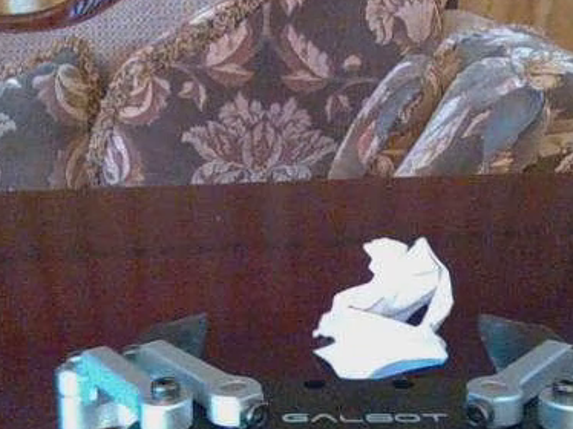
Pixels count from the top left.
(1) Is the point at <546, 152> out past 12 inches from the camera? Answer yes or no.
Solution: Yes.
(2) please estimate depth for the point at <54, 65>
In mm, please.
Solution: 1248 millimetres.
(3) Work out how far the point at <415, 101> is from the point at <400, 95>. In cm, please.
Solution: 2.6 centimetres.
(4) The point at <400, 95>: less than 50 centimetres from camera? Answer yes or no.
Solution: No.
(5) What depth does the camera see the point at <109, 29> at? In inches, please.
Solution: 54.3 inches.
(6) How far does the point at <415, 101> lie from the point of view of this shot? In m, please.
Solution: 0.904 metres.
